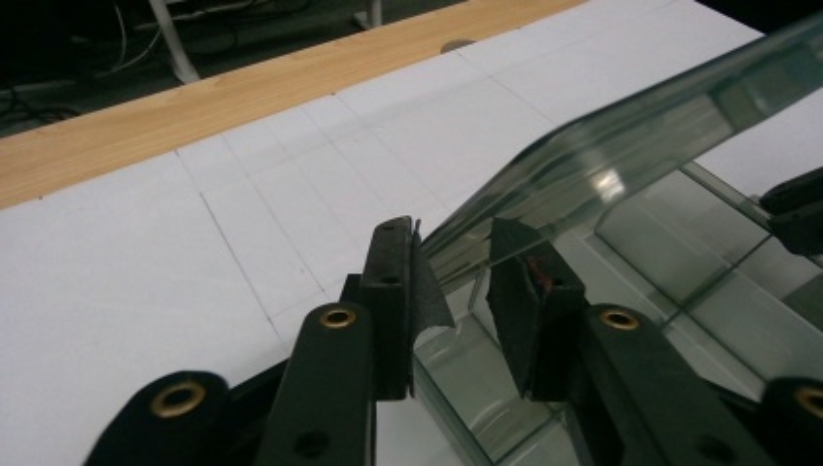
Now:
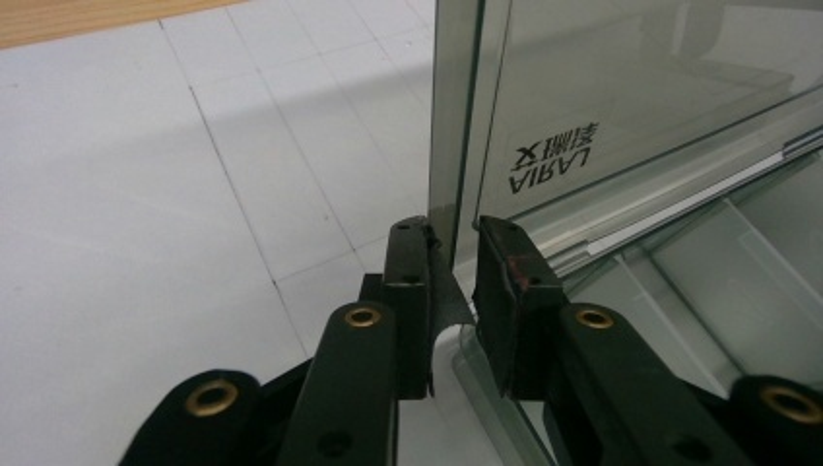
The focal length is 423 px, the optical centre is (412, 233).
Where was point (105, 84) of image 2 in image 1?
[141, 199]
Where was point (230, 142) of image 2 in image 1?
[231, 228]
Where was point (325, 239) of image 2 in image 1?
[302, 285]
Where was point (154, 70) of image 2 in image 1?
[174, 185]
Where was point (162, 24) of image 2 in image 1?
[177, 151]
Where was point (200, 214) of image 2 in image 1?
[214, 279]
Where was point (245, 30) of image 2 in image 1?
[236, 148]
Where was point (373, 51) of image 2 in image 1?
[329, 150]
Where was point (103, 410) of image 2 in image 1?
hidden
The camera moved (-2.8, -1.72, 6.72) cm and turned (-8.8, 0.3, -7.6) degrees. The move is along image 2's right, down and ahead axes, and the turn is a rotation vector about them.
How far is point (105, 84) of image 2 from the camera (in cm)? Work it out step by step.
Same point in image 1: (141, 199)
Lens distortion: small
Corrected for the turn = (141, 199) rotated by (8.8, -0.3, 7.6) degrees = (141, 95)
Disparity in x = 141 - 105 = 36 px
Pixels from centre = 141 - 412 = -271 px
Depth = (focal length × move right - pixels from centre × move ahead) / disparity = (423 × (-2.8) - (-271) × 6.72) / 36 = (-1184.4 - (-1821.12)) / 36 = 636.72 / 36 = 17.7 cm
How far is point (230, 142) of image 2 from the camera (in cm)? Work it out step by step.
Same point in image 1: (231, 228)
Lens distortion: small
Corrected for the turn = (231, 228) rotated by (8.8, -0.3, 7.6) degrees = (232, 138)
Disparity in y = 138 - 142 = -4 px, too small to triangulate
Estimated depth ≈ 17.2 cm
